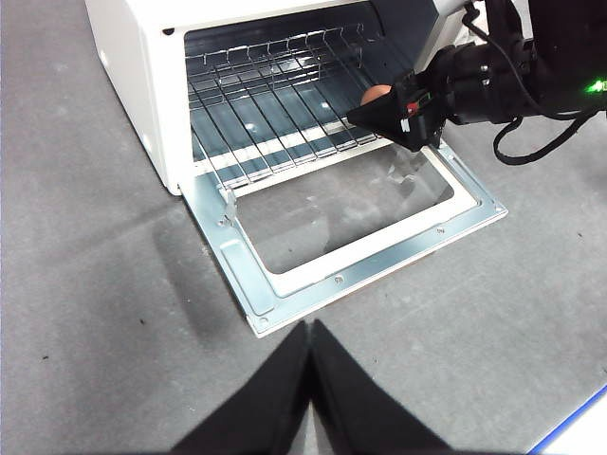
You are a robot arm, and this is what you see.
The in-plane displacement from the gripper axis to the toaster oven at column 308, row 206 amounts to 0.3 centimeters to the left and 6.9 centimeters down.
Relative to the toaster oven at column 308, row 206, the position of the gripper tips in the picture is lower.
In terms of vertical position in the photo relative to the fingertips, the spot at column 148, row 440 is further down.
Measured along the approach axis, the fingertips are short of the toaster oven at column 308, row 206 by 33.6 centimeters.
